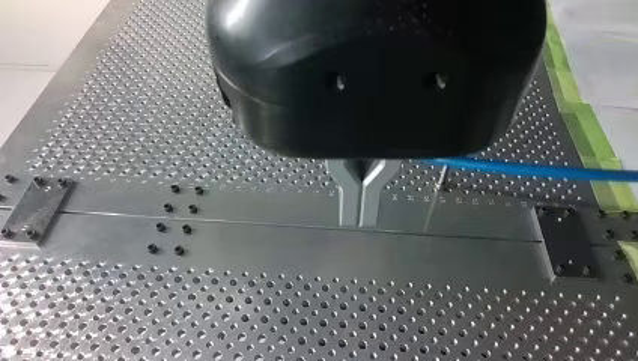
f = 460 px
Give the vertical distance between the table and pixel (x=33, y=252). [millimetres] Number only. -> 0
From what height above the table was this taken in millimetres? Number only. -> 439
